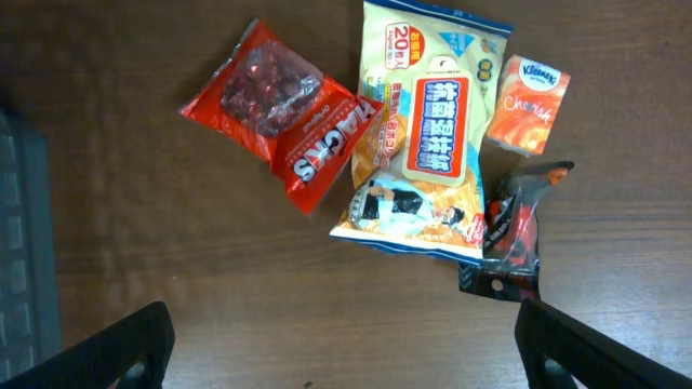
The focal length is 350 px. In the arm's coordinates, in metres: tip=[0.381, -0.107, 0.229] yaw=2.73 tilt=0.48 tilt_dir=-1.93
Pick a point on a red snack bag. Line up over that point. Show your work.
Red snack bag: pixel (270, 102)
Where the gripper would land: (350, 241)
Offset right in the image: about -0.070 m
Offset up in the image: about 0.117 m
Image right, in the arm's axes = (cos(yaw), sin(yaw)) = (cos(2.73), sin(2.73)) = (-0.916, 0.400)
Image up, in the arm's axes = (-sin(yaw), cos(yaw)) = (-0.400, -0.916)
Move = offset right * image right + offset up * image up = -0.070 * (-0.916, 0.400) + 0.117 * (-0.400, -0.916) = (0.017, -0.135) m
Target = tip + move = (0.381, -0.107) + (0.017, -0.135) = (0.398, -0.242) m
Length of the move = sqrt(0.017^2 + (-0.135)^2) = 0.136 m
Lined up before moving (within 0.02 m)? 0.136 >= 0.02, so no
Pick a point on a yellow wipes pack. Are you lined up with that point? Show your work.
Yellow wipes pack: pixel (434, 48)
Where the gripper would land: (350, 241)
Offset right in the image: about 0.069 m
Offset up in the image: about 0.163 m
Image right, in the arm's axes = (cos(yaw), sin(yaw)) = (cos(2.73), sin(2.73)) = (-0.916, 0.400)
Image up, in the arm's axes = (-sin(yaw), cos(yaw)) = (-0.400, -0.916)
Move = offset right * image right + offset up * image up = 0.069 * (-0.916, 0.400) + 0.163 * (-0.400, -0.916) = (-0.128, -0.122) m
Target = tip + move = (0.381, -0.107) + (-0.128, -0.122) = (0.253, -0.229) m
Length of the move = sqrt((-0.128)^2 + (-0.122)^2) = 0.177 m
Lined up (within 0.02 m)? 0.177 >= 0.02, so no
